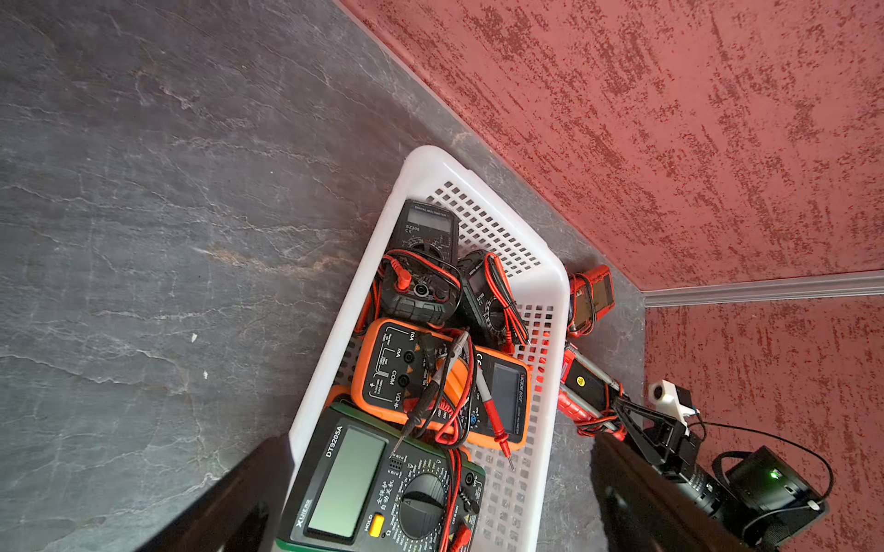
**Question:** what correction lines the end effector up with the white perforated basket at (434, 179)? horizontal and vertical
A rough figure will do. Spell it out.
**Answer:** Zero centimetres left, three centimetres up.

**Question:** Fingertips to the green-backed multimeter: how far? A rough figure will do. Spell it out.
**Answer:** Eighteen centimetres.

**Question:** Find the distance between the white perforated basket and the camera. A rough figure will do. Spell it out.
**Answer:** Thirty-one centimetres.

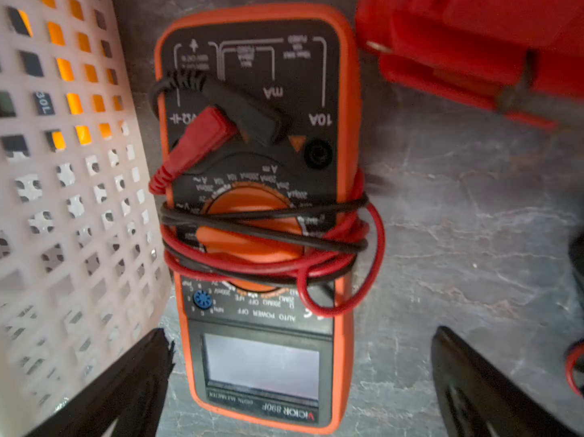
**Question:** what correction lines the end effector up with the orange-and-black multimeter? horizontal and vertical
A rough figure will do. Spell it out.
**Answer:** One centimetre left, three centimetres down.

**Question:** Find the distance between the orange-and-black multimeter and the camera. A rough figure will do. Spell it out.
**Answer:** Twelve centimetres.

